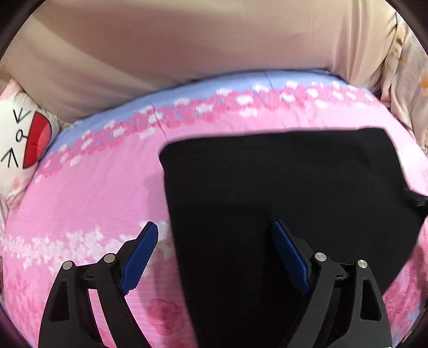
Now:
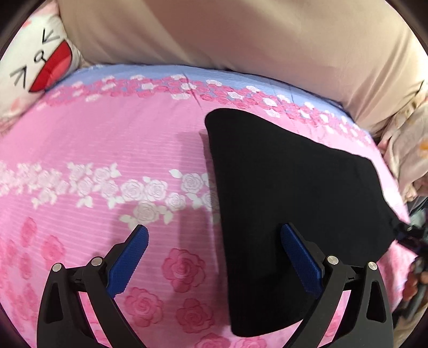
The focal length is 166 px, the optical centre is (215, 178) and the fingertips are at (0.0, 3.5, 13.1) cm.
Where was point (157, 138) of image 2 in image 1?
[128, 190]
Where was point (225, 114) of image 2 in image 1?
[173, 150]
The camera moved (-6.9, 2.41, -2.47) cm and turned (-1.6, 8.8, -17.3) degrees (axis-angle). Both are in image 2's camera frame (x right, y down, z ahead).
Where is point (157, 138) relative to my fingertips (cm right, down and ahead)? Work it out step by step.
In image 1: (128, 190)
Lens distortion: too large to triangulate
Estimated depth ≈ 20.4 cm
Right of the camera ≈ -7.6 cm
Down from the camera ≈ -5.3 cm
From the fingertips = (right, down, depth) − fingertips = (-7.6, -5.3, 20.4) − (0.0, 3.5, 13.1) = (-7.6, -8.8, 7.3) cm
Between the fingers? no
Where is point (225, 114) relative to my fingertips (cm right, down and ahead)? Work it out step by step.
In image 1: (173, 150)
Lens distortion: small
Without the rotation = (173, 150) rotated by (1.6, -8.8, 17.3) degrees = (156, 128)
Parallax in x = 156 − 225 = -69 px
Pixels from centre = 156 − 215 = -59 px
Depth = (focal length × move right − pixels from centre × move ahead) ÷ parallax = (166 × (-6.9) − (-59) × (-2.47)) ÷ (-69) = (-1145.4 − 145.73) ÷ (-69) = -1291.13 ÷ (-69) = 18.7 cm
Right of the camera ≈ 1.2 cm
Down from the camera ≈ -7.6 cm
From the fingertips = (right, down, depth) − fingertips = (1.2, -7.6, 18.7) − (0.0, 3.5, 13.1) = (1.2, -11.1, 5.6) cm
Between the fingers? no
